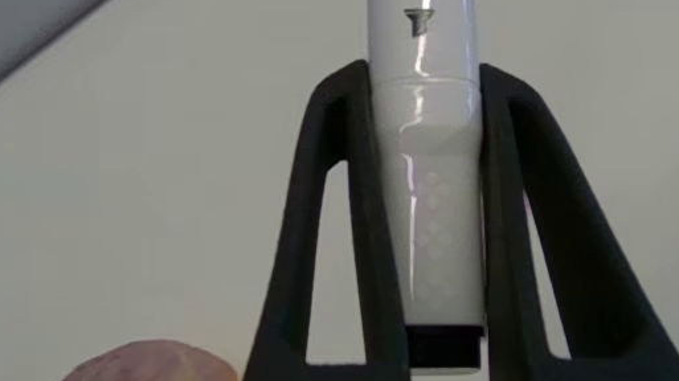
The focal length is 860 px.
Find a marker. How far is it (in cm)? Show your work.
Pixel: (426, 99)
Opposite edges: (367, 10), (473, 4)
Apparent span = sqrt((473 - 367)**2 + (10 - 4)**2) = 106 px
True span ~ 1.5 cm
Depth = focal length * true span / apparent span = 860 * 1.5 / 106 = 12.2 cm
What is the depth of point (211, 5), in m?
0.411
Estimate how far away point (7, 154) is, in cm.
37.5
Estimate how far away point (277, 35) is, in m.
0.400
